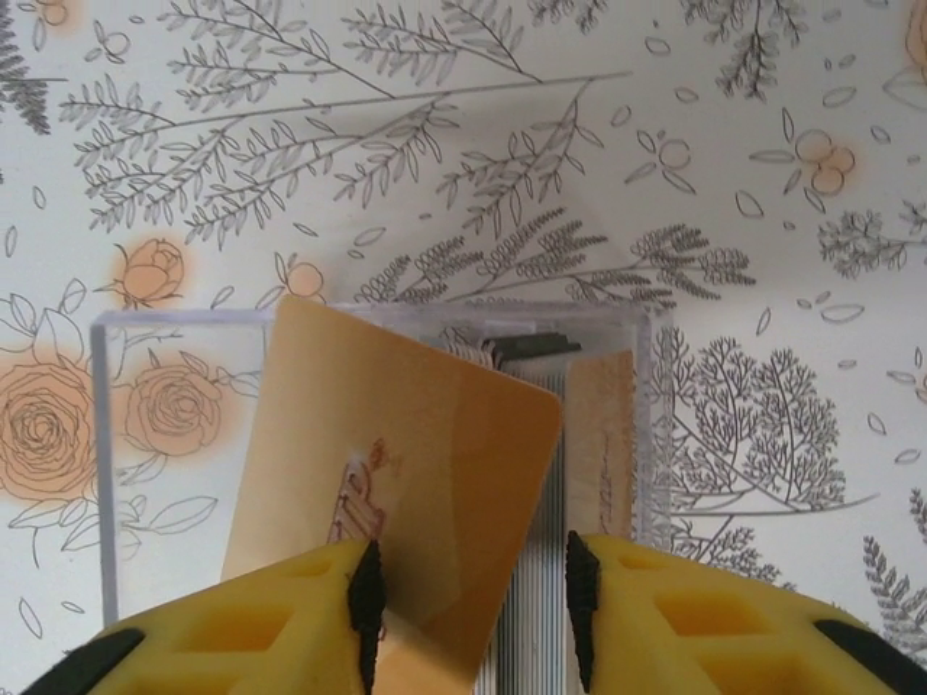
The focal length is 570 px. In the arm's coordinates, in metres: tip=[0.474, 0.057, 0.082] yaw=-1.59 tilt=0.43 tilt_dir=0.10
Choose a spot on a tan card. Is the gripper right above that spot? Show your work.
Tan card: pixel (391, 440)
Going straight down, the gripper lands at: (475, 562)
Error right in the picture ≈ -0.014 m
Error up in the picture ≈ 0.020 m
Picture right, in the arm's axes = (cos(yaw), sin(yaw)) = (cos(-1.59), sin(-1.59)) = (-0.019, -1.000)
Picture up, in the arm's axes = (-sin(yaw), cos(yaw)) = (1.000, -0.019)
Move = error right × picture right + error up × picture up = -0.014 × (-0.019, -1.000) + 0.020 × (1.000, -0.019) = (0.020, 0.014) m
Goal = tip + move = (0.474, 0.057) + (0.020, 0.014) = (0.494, 0.071) m
Distance to move = √(0.020² + 0.014²) = 0.024 m
Lined up (within 0.02 m)? 0.024 ≥ 0.02, so no
